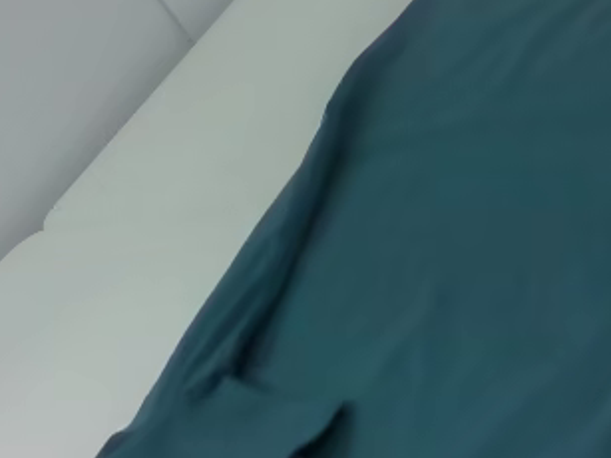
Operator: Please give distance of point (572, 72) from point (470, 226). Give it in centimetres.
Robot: About 9.8 centimetres.
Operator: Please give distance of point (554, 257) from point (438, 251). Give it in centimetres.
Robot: About 6.0 centimetres.
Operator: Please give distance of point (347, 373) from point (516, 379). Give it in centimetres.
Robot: About 8.0 centimetres.
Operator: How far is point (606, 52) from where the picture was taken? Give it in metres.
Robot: About 0.549 metres.
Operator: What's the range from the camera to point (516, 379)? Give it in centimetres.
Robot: About 41.3 centimetres.
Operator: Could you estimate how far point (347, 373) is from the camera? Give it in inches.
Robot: About 18.6 inches.
